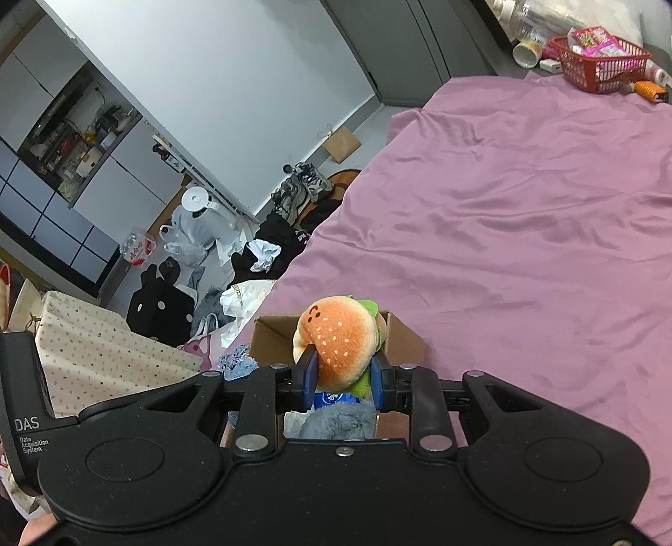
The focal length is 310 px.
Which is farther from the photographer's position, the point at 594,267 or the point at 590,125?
the point at 590,125

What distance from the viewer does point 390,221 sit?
0.413 m

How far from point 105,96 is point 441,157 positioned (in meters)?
2.741

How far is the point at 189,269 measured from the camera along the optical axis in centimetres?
154.7

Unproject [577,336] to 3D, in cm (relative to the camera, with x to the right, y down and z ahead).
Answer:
(21.2, 5.4, 22.6)

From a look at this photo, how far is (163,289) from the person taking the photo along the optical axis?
121.7cm

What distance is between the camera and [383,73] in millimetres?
1300

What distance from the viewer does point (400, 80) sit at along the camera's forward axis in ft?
4.169

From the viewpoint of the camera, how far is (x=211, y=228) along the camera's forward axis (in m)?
1.292

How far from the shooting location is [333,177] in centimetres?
132.7

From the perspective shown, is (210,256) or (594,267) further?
(210,256)

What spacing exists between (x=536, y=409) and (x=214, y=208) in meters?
1.333

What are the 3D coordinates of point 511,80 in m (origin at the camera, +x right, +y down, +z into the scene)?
(0.310, -0.367, 0.437)

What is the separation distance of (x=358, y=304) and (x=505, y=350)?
0.198 meters

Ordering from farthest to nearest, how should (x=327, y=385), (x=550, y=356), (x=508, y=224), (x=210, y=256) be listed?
(x=210, y=256), (x=508, y=224), (x=550, y=356), (x=327, y=385)

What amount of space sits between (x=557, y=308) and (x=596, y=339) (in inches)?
2.05

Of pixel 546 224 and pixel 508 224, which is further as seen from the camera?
pixel 508 224

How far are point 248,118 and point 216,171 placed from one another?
0.262 metres

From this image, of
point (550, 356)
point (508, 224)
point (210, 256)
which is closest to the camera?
point (550, 356)

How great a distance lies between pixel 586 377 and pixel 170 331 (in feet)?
4.454

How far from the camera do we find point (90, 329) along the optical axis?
0.546 metres

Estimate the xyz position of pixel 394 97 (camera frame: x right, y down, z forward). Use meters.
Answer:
(0.253, -0.929, 1.416)

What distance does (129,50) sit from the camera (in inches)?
27.35
